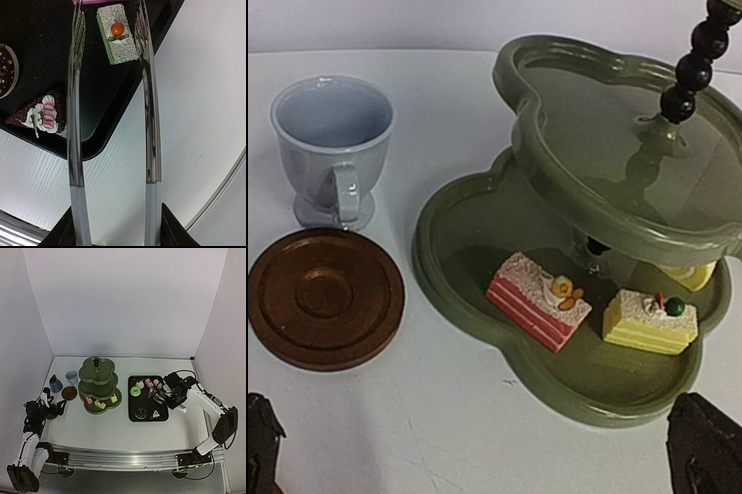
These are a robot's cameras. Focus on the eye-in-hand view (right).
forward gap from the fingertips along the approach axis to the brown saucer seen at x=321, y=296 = 17.4 centimetres
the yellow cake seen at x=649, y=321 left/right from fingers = right by 12.0 centimetres
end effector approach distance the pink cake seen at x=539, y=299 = 17.3 centimetres
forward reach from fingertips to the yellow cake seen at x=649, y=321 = 17.0 centimetres
